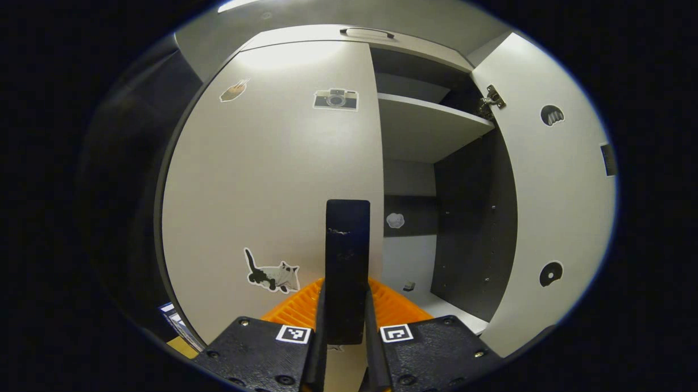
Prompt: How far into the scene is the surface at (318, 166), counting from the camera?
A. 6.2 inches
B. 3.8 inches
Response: A. 6.2 inches

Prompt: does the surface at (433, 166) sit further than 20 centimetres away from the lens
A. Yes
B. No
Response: A. Yes

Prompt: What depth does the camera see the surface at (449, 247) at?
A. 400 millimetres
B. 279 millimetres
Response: A. 400 millimetres

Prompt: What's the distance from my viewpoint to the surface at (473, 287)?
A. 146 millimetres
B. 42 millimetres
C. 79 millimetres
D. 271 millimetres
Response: D. 271 millimetres

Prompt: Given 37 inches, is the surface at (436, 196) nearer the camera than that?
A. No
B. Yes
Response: B. Yes

